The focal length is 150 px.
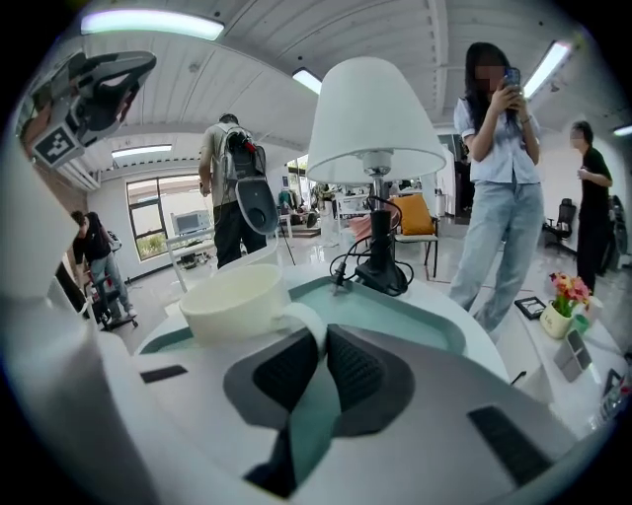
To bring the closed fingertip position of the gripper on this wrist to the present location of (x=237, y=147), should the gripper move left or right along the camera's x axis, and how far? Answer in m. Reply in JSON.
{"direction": "left", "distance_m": 0.634}

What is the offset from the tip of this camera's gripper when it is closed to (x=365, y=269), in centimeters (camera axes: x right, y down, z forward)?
(8.8, -1.9, 15.3)

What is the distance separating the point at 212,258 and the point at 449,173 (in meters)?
7.714

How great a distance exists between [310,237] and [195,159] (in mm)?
4304

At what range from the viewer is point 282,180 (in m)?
5.206

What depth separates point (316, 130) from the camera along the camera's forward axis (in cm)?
17.6

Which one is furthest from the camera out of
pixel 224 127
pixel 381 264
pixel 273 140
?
pixel 273 140

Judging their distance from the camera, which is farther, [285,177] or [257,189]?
[285,177]

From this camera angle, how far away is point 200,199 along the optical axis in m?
3.795

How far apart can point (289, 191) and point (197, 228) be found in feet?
14.155

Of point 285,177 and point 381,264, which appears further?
point 285,177

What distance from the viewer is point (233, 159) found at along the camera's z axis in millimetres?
899

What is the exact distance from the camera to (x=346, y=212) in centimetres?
364.3

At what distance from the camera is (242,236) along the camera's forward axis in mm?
1170

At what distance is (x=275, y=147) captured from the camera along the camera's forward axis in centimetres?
354.8

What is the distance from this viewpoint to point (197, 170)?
11.218 ft

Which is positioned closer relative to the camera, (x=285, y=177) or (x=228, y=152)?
(x=228, y=152)

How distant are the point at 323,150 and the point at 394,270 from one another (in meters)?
0.216

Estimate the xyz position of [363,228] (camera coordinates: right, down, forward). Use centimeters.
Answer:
(64.1, -33.6, 214.3)

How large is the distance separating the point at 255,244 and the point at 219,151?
0.794m

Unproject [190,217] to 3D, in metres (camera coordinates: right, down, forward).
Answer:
(-1.691, -0.433, 1.526)

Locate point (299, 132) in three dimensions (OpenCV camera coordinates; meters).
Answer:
(-0.554, -3.107, 3.260)

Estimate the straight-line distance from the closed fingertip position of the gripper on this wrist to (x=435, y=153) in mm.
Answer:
220

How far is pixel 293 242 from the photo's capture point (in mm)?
4125

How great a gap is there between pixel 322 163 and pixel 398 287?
21.9 centimetres

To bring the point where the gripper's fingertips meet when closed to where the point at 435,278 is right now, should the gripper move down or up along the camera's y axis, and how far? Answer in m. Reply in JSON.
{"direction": "down", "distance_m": 0.260}

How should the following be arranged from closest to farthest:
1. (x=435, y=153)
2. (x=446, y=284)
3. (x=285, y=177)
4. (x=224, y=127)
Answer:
(x=435, y=153), (x=224, y=127), (x=446, y=284), (x=285, y=177)
